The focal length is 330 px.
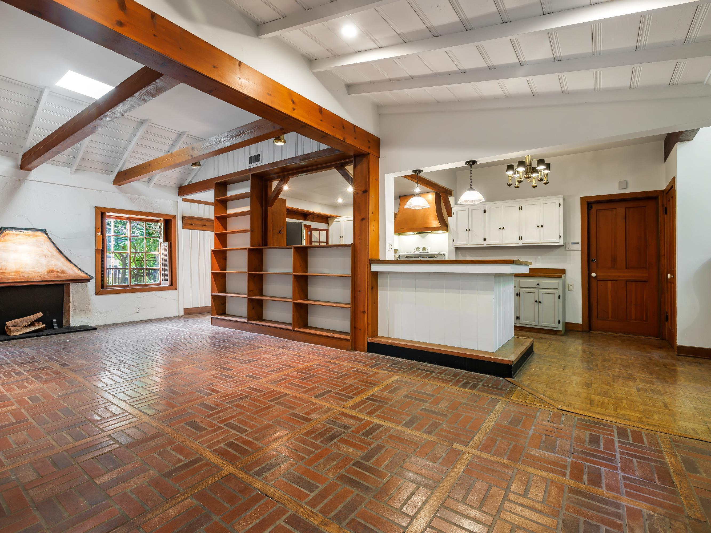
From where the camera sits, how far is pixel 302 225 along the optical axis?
9273mm

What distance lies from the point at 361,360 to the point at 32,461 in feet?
9.73

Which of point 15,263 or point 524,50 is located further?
point 15,263

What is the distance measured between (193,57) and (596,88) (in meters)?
3.70

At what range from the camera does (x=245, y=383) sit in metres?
3.27

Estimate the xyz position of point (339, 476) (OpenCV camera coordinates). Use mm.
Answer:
(-92, 1173, 1861)

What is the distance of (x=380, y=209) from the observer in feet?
15.5

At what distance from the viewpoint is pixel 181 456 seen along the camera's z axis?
201 centimetres

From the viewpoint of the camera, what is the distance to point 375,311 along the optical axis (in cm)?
464

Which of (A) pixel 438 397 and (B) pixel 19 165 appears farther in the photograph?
(B) pixel 19 165

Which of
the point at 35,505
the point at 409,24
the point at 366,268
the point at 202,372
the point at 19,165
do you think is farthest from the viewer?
the point at 19,165

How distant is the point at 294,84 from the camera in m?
3.32

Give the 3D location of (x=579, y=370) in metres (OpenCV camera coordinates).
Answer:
(2.53, 1.18, 3.88)

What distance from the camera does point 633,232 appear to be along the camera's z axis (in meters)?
5.98

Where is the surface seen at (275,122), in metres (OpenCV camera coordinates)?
(-0.82, -1.47, 3.37)

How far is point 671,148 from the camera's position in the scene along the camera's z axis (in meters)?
5.04

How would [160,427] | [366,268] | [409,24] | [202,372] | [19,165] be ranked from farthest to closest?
1. [19,165]
2. [366,268]
3. [202,372]
4. [409,24]
5. [160,427]

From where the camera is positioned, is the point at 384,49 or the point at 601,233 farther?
the point at 601,233

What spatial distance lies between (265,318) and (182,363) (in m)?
2.19

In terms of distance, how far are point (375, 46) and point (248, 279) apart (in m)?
4.14

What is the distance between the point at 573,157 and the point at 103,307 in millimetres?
9450

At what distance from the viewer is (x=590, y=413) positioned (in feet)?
8.97

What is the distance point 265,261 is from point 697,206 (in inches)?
249
